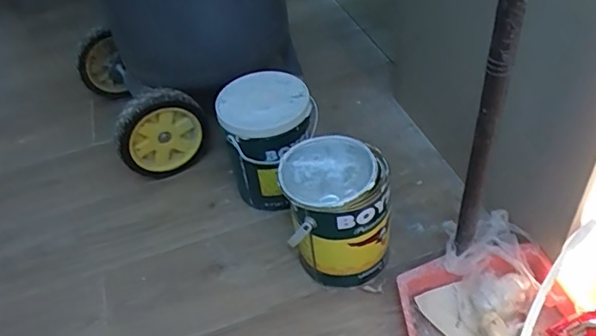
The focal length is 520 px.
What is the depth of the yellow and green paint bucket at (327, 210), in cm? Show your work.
Edge pixels: (337, 134), (337, 287)
Actual span ≈ 25.9 cm
Span in pixels = 287 - 134 = 153 px
Depth = focal length × actual span / span in pixels = 520 × 25.9 / 153 = 88.0 cm
